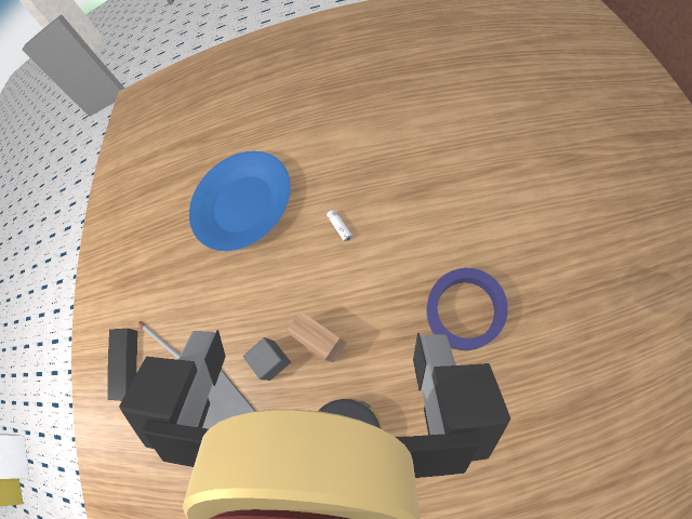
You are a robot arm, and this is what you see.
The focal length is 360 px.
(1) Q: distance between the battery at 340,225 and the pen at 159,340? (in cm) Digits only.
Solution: 33.0
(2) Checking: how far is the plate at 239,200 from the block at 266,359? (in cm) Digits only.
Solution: 26.7
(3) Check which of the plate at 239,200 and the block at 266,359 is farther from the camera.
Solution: plate
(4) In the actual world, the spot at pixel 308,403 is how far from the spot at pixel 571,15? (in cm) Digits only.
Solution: 98.5
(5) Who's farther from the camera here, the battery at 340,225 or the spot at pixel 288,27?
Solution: spot at pixel 288,27
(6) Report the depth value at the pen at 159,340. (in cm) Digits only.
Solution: 49.7
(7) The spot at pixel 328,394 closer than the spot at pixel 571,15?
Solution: Yep.
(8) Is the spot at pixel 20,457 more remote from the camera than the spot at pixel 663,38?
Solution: Yep.
